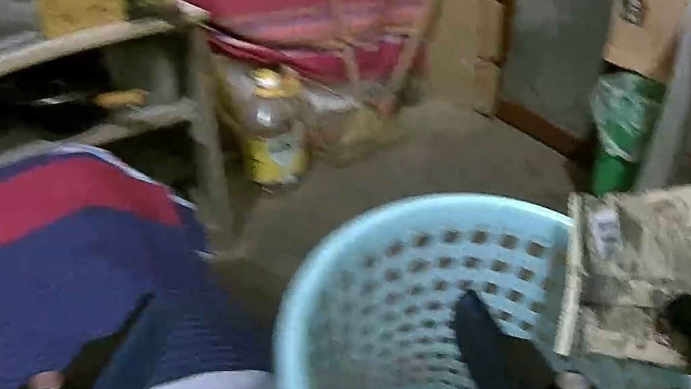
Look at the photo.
Question: For the bottle near (275,153) and the light blue perforated basket, which is farther from the camera?
(a) the bottle
(b) the light blue perforated basket
Answer: (a) the bottle

Question: Does the bottle near (275,153) fit in 7 centimetres of space side to side?
(a) Yes
(b) No
Answer: (b) No

Question: Estimate, in the real 3D scene, the distance from the light blue perforated basket near (362,336) to the bottle near (275,153).
(a) 47.9 centimetres
(b) 236.8 centimetres
(c) 139.0 centimetres
(d) 81.6 centimetres
Answer: (d) 81.6 centimetres

Question: The bottle near (275,153) — real length?
(a) 47.7 centimetres
(b) 71.1 centimetres
(c) 32.0 centimetres
Answer: (c) 32.0 centimetres

